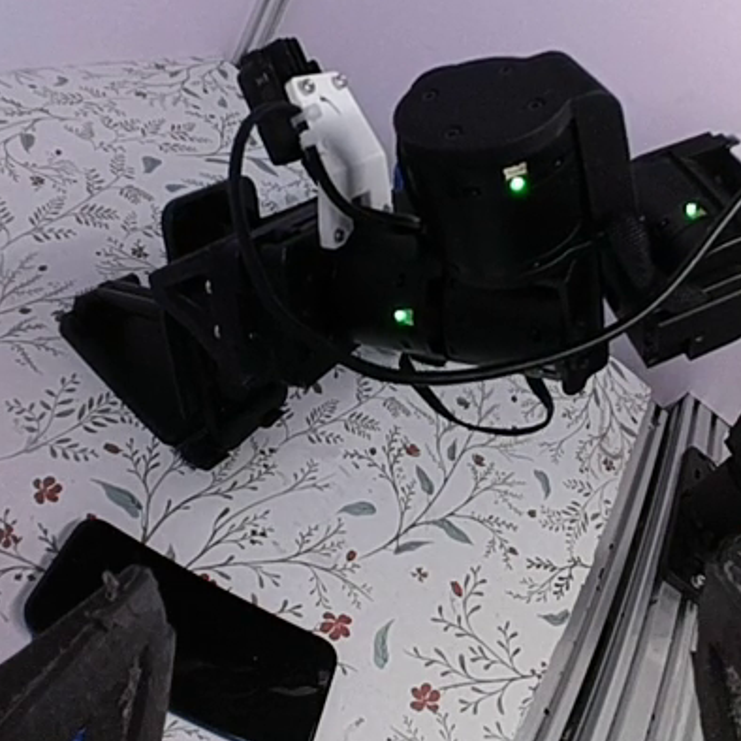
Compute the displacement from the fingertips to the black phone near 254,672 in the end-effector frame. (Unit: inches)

left: 3.3 inches, down: 7.5 inches, forward: 3.7 inches

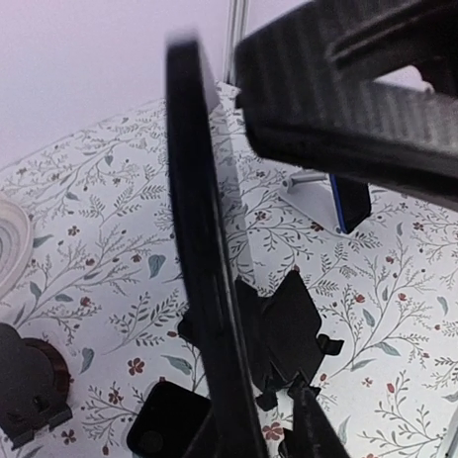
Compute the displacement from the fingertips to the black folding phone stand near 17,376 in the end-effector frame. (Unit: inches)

left: 7.8 inches, down: 4.1 inches, forward: 2.7 inches

